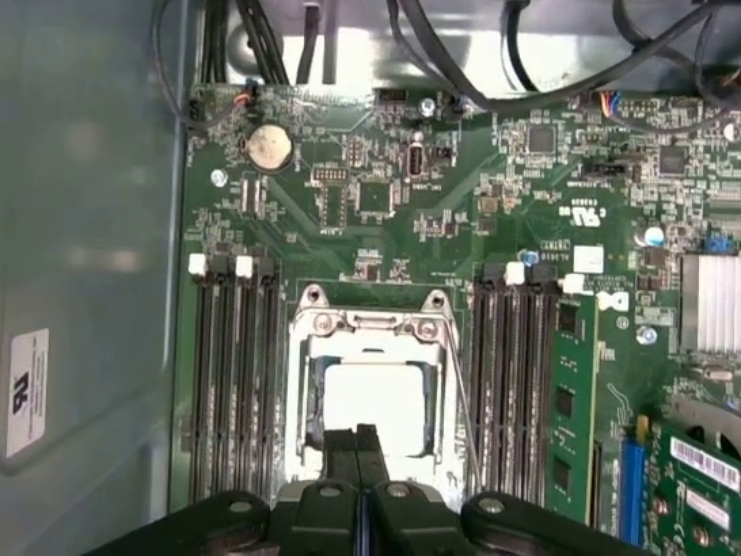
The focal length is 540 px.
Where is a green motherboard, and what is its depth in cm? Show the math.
Location: (516, 250)
Edges: (180, 303), (704, 322)
Size in pixels = √((704 - 180)² + (322 - 303)²) = 524 px
True size ≈ 22.8 cm
Depth = focal length · true size / size in pixels = 540 · 22.8 / 524 = 23.5 cm
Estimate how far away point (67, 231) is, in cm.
15.5
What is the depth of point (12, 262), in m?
0.131
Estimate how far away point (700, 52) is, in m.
0.232
